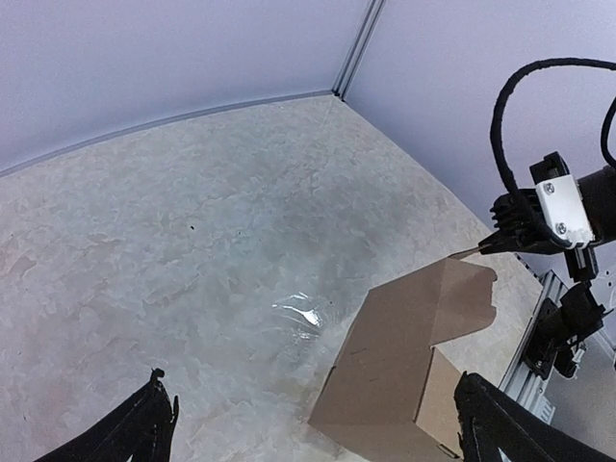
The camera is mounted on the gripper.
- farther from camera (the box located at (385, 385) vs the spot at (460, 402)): The box located at (385, 385)
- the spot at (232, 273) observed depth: 42.2 centimeters
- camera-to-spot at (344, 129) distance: 74.4 centimeters
